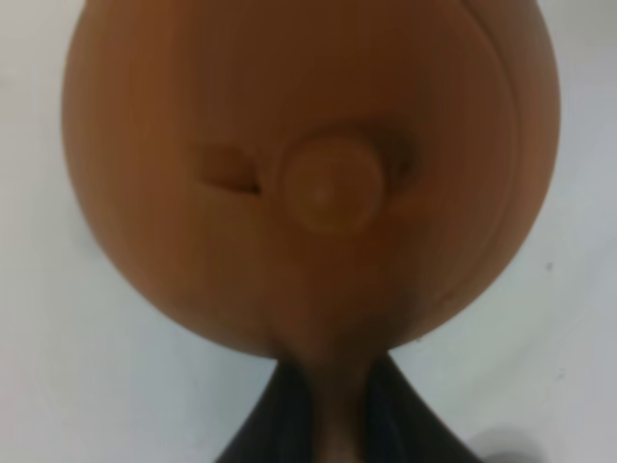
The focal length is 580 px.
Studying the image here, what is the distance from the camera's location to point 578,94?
28.6cm

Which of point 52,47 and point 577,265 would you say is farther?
point 577,265

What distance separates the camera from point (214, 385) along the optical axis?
0.25 m

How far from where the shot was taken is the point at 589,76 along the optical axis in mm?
285

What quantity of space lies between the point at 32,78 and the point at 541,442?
1.073ft

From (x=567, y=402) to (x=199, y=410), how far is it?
8.81 inches

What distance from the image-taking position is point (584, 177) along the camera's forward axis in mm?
303

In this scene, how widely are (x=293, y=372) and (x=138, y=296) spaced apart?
13.1cm

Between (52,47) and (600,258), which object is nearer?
(52,47)

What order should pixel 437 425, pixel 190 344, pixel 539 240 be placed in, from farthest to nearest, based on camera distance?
pixel 539 240 > pixel 190 344 > pixel 437 425

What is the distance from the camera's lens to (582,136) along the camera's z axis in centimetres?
29.4

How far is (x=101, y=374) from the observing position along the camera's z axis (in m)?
0.22

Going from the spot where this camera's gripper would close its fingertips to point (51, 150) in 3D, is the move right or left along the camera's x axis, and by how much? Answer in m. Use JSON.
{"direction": "left", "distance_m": 0.089}

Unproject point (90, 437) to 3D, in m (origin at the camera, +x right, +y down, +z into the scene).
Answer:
(-0.084, 0.079, 0.229)

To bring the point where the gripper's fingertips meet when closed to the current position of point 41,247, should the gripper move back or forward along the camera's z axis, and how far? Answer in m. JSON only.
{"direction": "forward", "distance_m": 0.082}

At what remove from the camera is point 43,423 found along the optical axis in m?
0.22

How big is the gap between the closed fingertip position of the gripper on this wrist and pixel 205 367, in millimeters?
132

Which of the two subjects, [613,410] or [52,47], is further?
[613,410]

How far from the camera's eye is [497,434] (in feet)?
1.08

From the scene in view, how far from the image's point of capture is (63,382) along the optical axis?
0.22 metres

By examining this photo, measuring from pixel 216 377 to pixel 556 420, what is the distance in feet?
0.71

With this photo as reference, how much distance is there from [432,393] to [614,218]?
5.46 inches

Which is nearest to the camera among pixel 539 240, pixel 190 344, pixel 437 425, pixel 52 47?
pixel 437 425

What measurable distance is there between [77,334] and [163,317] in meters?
0.03

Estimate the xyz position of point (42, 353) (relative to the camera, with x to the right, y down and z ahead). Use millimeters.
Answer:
(-96, 43, 213)

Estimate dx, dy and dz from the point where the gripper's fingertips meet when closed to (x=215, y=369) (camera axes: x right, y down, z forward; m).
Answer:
(-0.043, 0.026, 0.124)

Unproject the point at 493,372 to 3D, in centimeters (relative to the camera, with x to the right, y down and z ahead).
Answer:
(10.0, 7.4, 31.5)
